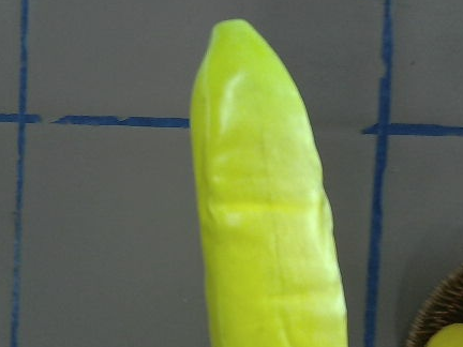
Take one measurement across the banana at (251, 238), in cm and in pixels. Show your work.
Real size ≈ 3.3 cm
Endpoints: (202, 243), (331, 230)
Apparent size = √((331 - 202)² + (243 - 230)²) = 130 px
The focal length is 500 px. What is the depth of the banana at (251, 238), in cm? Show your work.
Depth = focal length × real size / apparent size = 500 × 3.3 / 130 = 12.7 cm
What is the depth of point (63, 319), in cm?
55.3
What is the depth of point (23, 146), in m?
0.567
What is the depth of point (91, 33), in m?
0.534
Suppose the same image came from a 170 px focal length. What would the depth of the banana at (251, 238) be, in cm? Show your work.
Depth = focal length × real size / apparent size = 170 × 3.3 / 130 = 4.3 cm
